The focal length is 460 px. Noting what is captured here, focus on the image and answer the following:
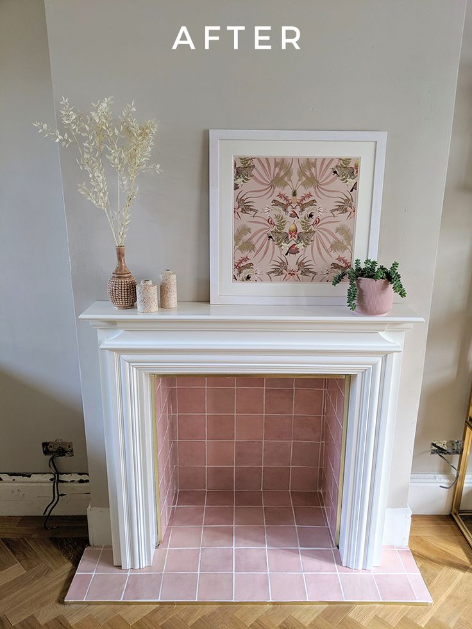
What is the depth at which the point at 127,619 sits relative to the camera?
5.75 feet

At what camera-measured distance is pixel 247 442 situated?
7.61 feet

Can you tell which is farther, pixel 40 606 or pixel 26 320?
pixel 26 320

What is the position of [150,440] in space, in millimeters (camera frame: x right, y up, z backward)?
(-353, -520, -1890)

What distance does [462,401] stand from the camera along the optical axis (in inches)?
87.8

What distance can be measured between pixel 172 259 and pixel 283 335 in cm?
54

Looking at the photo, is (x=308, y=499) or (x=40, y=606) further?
(x=308, y=499)

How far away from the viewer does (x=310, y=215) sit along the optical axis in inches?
71.3

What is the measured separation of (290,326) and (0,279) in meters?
1.33

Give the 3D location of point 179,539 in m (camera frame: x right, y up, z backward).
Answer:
(-0.26, -1.04, -2.13)

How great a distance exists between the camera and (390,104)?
1711 millimetres

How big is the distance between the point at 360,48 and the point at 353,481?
1.67m

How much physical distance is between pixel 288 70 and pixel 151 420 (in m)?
1.44

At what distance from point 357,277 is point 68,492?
175 cm

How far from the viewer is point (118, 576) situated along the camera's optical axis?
194cm

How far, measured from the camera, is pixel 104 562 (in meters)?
2.01

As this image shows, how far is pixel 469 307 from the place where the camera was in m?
2.11

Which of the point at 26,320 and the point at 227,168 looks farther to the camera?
the point at 26,320

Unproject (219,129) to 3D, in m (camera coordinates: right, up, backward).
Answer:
(-0.06, 0.70, -1.72)

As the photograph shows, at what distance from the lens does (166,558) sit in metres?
2.02

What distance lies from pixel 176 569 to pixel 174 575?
0.10ft
